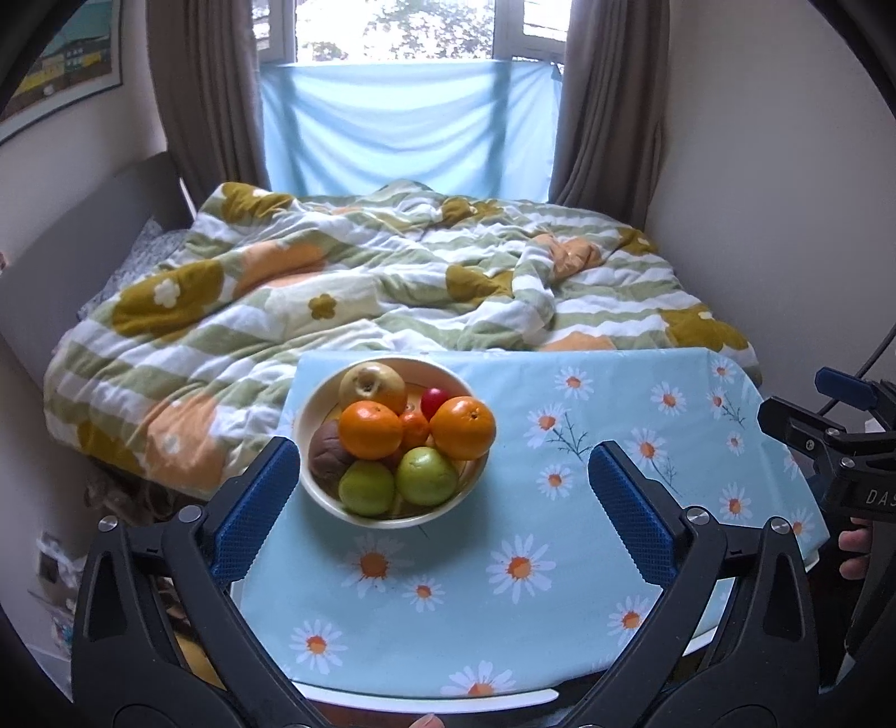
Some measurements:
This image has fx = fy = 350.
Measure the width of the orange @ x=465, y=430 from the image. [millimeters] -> about 57 millimeters
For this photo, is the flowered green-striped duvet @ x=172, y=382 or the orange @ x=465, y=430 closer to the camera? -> the orange
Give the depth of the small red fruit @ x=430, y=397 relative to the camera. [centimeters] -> about 36.8 centimeters
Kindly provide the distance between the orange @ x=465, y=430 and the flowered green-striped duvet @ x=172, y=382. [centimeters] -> about 69.1 centimeters
